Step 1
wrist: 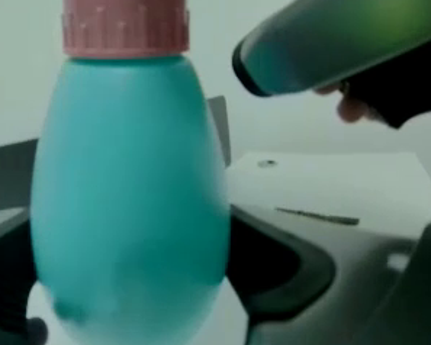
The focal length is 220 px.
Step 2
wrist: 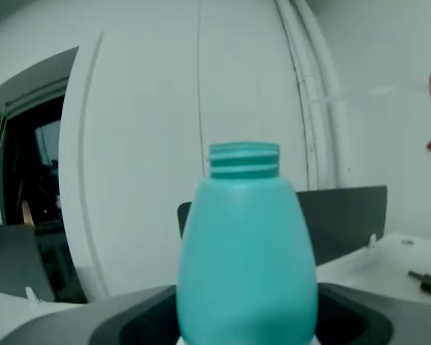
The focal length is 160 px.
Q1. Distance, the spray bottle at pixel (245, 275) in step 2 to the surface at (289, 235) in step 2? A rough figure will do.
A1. 1 inch

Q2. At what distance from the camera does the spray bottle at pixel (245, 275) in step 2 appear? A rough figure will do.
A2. 2 inches

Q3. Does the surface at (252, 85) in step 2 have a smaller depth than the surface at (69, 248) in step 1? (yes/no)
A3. no

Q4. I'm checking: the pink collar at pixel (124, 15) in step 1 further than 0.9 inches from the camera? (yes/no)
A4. yes

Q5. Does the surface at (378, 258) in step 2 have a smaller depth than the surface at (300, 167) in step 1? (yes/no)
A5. yes

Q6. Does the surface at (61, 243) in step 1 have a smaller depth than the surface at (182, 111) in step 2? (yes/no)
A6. yes

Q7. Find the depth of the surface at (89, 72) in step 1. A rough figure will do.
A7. 2 inches

